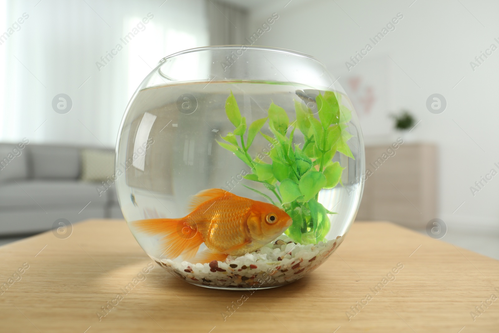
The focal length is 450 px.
Relative to the camera, the glass fish bowl sits at a depth of 39.9cm.
Taking its longest dimension, the goldfish measures about 12.4cm.
To fit around the green plastic aquarium plant at x=295, y=160, the fingers should spread 10.0cm.
Going straight from the glass fish bowl at x=240, y=165 to the green plastic aquarium plant at x=295, y=160 covers 4.8cm.
The glass fish bowl measures 22.3cm across.
Width-wise, the goldfish comes in at 5.9cm.
